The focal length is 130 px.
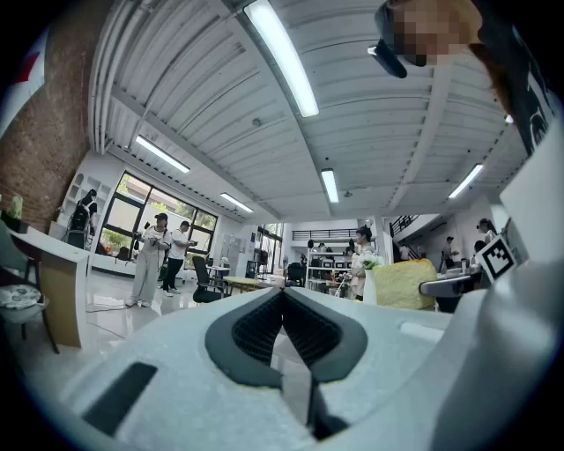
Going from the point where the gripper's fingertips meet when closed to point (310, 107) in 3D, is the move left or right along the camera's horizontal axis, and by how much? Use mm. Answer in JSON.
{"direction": "right", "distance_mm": 289}

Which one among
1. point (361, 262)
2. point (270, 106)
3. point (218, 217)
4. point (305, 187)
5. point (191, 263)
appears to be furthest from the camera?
point (218, 217)

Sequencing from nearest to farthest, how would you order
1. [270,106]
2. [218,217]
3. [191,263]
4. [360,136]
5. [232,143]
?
1. [270,106]
2. [360,136]
3. [232,143]
4. [191,263]
5. [218,217]

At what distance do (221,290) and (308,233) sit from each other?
14.664 ft

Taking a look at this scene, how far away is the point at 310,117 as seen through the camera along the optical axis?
1.578m

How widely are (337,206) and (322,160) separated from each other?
2.074 m

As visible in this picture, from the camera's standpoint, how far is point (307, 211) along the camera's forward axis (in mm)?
4618

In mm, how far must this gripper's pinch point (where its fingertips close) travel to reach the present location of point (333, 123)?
2231

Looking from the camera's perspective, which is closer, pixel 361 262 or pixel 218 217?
pixel 361 262

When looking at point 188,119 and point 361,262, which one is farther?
point 188,119

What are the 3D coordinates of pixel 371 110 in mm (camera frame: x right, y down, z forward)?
(1194, -1503, 1271)

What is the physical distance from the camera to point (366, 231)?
162.4 cm

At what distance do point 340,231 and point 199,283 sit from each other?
16.693 ft

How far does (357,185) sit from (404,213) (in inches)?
84.76

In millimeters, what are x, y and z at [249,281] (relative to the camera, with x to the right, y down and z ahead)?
(-528, 960, 1999)

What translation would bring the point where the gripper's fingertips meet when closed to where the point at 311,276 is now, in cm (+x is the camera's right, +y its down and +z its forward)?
(87.3, 161.0, 373.5)

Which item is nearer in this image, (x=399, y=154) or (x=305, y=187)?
(x=399, y=154)

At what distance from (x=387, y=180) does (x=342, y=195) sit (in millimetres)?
1222

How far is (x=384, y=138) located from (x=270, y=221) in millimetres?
4206

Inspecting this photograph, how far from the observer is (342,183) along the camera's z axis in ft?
9.651

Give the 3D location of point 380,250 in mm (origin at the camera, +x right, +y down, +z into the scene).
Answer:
(2842, 840, 3325)

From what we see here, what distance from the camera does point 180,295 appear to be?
2.403 m

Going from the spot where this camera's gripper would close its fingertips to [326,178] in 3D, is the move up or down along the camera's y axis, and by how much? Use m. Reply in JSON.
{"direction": "up", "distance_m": 0.836}

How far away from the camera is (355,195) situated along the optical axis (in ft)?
10.845

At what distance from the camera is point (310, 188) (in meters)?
3.286

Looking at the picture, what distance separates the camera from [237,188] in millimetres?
3264

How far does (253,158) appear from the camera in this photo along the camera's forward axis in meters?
2.470
